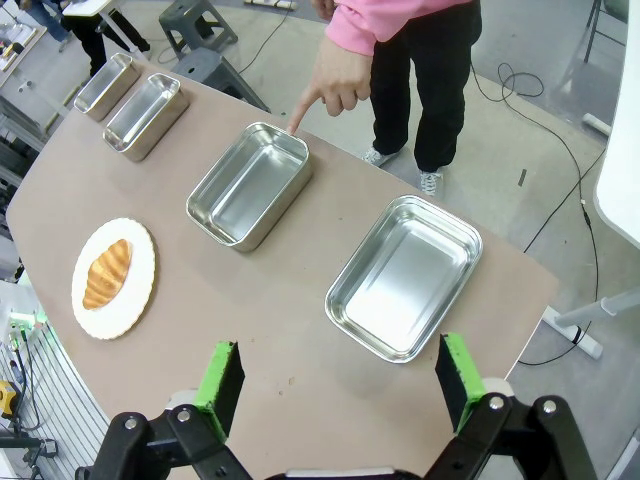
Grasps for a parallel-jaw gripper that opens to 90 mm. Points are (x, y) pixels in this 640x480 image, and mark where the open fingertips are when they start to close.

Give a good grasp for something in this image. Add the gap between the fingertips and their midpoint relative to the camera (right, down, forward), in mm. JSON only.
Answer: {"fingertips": [[437, 296], [456, 313]], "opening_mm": 31, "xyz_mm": [153, 70, 416]}

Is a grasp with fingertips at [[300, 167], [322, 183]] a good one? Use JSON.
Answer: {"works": false, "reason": "off_balance"}

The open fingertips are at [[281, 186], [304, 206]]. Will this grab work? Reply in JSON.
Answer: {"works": true}

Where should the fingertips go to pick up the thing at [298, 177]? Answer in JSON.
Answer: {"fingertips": [[277, 189], [298, 214]]}

